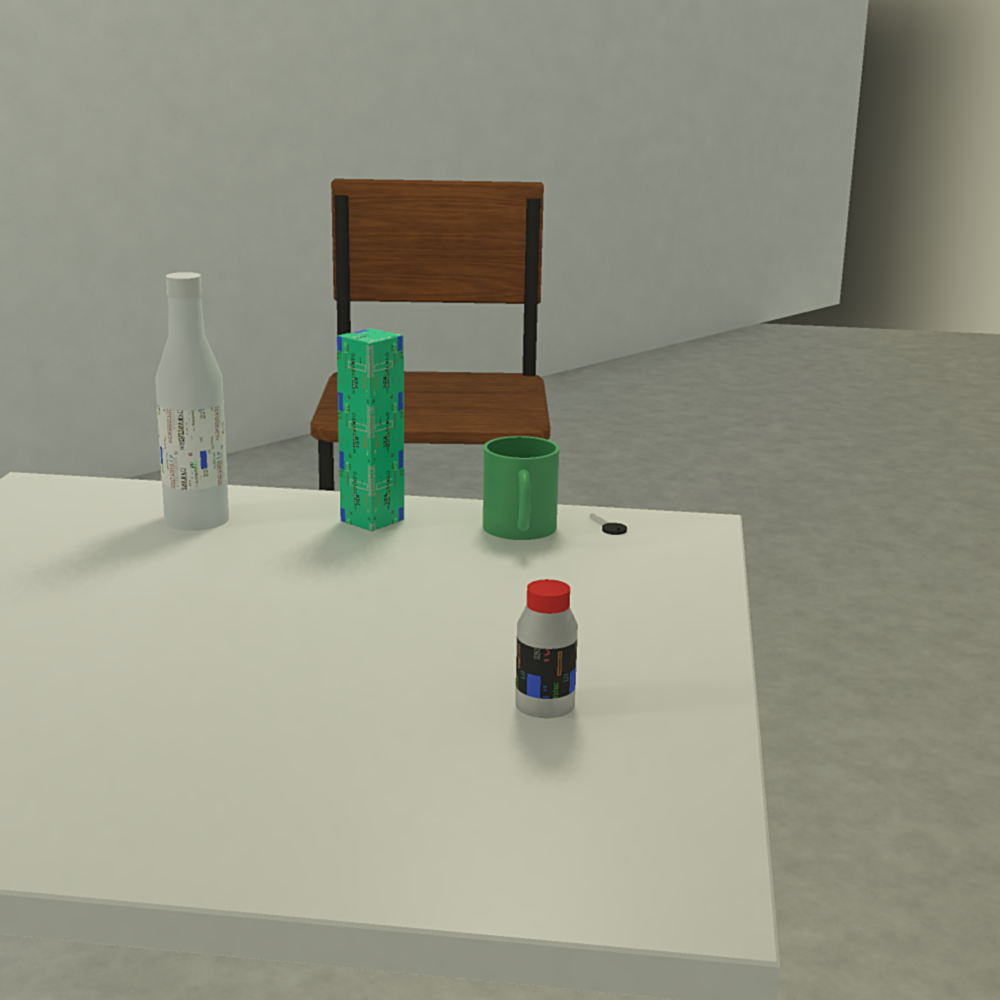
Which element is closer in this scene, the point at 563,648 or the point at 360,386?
the point at 563,648

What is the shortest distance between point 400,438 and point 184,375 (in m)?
0.203

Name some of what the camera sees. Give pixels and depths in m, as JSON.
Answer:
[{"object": "box", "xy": [371, 428], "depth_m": 1.313}, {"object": "key", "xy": [609, 526], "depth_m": 1.360}]

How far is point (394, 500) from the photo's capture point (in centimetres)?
136.0

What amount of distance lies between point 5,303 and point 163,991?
202.8 cm

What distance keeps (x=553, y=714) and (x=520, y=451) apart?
0.416 meters

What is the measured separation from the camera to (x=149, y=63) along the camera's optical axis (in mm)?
3513

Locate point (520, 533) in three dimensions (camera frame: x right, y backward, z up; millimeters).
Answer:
(19, -1330, -31)

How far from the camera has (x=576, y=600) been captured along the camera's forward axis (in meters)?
1.203

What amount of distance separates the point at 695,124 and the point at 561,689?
436.6 centimetres

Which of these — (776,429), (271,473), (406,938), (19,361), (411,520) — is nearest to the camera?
(406,938)

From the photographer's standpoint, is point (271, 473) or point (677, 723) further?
point (271, 473)

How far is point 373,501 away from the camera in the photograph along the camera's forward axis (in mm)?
1338

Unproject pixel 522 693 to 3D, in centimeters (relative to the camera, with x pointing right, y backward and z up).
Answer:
(1.6, -101.0, -13.4)

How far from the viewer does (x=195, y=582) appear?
1225mm

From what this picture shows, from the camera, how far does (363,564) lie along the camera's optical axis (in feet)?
4.165

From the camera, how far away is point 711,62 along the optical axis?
16.579 ft

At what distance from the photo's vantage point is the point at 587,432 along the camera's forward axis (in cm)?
422.0
